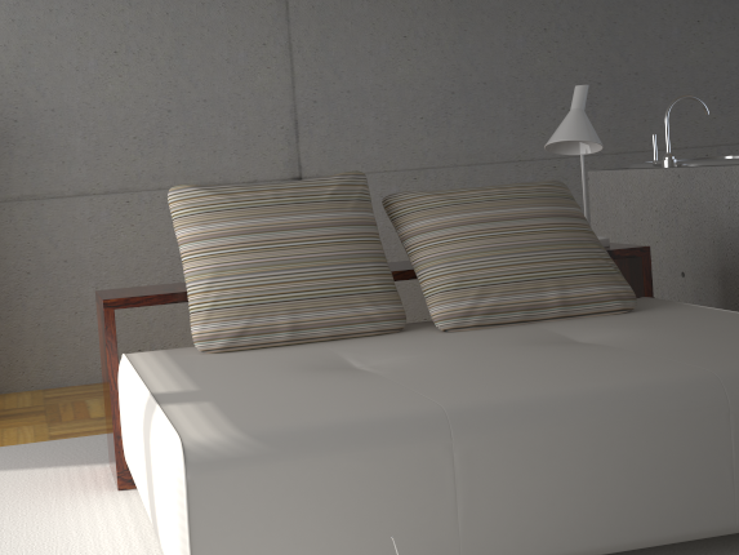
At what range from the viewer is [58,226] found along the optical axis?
252 inches

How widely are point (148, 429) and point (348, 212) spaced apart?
1.40 m

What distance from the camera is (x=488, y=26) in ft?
23.3

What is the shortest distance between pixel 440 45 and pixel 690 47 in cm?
172

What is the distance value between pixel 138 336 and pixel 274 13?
2.07 metres

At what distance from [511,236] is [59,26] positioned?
329cm

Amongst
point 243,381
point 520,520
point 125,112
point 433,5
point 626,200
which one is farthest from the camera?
point 433,5

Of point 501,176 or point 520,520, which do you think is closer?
point 520,520

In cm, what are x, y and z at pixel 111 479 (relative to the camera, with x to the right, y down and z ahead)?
(-100, 78, 440)

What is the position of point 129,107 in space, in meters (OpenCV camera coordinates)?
(-1.39, -0.98, 6.47)

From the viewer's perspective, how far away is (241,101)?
6670mm

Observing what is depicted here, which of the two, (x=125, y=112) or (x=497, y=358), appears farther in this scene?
(x=125, y=112)

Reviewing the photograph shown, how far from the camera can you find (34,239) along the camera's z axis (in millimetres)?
6364

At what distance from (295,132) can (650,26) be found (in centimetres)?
245

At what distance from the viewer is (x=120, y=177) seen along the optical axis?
6489mm

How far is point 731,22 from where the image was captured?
25.0 feet

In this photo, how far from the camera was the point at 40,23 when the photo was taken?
6.29 meters

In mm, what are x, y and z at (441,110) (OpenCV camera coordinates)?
(443, -1032, 7052)

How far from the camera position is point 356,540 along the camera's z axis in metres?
2.82

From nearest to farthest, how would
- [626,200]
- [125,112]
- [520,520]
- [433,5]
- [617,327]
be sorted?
[520,520] < [617,327] < [626,200] < [125,112] < [433,5]

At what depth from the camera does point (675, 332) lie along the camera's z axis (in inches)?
151

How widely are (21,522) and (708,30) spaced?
557 cm
